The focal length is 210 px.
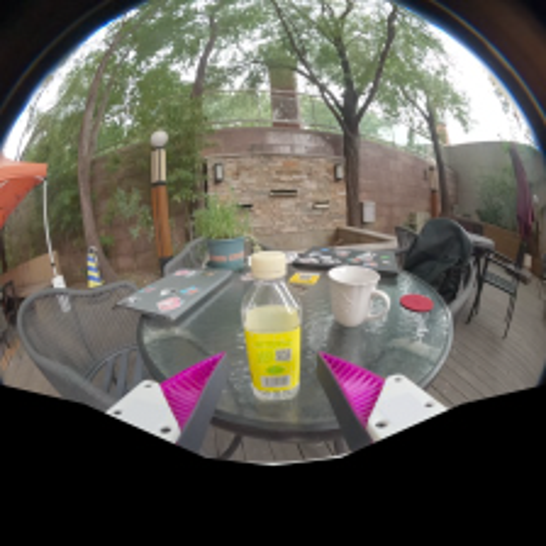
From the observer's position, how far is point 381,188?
12.868 ft

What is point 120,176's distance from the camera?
2432 mm

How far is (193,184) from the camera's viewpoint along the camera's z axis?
2.669m

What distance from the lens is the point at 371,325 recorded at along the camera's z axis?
0.419 m

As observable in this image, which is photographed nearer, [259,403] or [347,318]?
[259,403]

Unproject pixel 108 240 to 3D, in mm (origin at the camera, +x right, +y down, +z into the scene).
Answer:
(-2746, -525, 2686)

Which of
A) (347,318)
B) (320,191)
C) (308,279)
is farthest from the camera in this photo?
(320,191)

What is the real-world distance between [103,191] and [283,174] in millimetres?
3152

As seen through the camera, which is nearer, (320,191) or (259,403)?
(259,403)

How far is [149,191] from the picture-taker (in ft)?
8.748

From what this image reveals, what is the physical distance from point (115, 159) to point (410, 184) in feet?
20.212

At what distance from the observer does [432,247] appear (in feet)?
2.315

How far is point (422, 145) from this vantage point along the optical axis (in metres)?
3.797

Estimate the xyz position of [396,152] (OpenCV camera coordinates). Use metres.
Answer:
(2.825, -2.772, 3.736)

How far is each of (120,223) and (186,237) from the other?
1.206 meters

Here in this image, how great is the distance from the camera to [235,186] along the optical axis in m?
3.305

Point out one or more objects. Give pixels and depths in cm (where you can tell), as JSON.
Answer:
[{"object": "white mug", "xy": [357, 296], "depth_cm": 39.2}, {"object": "round glass table", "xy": [366, 361]}, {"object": "dark bag", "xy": [439, 257], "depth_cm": 67.6}, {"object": "clear plastic bottle", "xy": [274, 330]}]

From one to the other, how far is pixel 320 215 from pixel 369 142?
205.2 centimetres
